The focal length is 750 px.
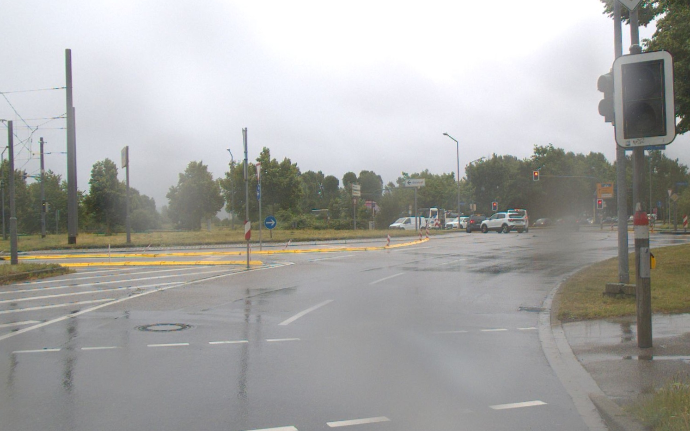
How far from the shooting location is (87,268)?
21105mm

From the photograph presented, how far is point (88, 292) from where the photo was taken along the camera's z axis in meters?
14.6

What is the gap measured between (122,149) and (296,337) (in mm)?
25606

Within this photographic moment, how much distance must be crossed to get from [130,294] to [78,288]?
5.04ft

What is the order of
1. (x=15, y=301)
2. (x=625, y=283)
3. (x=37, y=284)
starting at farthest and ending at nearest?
(x=37, y=284), (x=625, y=283), (x=15, y=301)

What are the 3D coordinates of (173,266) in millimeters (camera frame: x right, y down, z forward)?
(-4863, 1387, 21347)

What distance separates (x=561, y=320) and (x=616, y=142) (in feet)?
10.6

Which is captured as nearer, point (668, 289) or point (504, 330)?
point (504, 330)

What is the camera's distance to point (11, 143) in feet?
61.9

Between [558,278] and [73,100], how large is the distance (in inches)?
1007

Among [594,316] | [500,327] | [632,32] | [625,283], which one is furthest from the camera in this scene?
[625,283]

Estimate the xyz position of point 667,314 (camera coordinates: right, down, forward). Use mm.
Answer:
(4832, 1422, 10999)

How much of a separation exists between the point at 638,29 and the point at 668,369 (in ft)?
12.1

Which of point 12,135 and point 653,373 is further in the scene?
point 12,135

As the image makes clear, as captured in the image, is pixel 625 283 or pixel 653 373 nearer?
pixel 653 373

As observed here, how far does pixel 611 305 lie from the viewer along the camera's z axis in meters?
11.5

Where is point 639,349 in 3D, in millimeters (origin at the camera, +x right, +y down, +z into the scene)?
(3284, 1429, 8200)

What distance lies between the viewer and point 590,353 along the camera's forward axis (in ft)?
27.0

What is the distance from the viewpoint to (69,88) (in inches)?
1373

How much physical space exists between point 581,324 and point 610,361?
2.47m

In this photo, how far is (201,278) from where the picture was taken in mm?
17759

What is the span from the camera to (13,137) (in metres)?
18.9

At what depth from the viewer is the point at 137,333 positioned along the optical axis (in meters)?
9.59
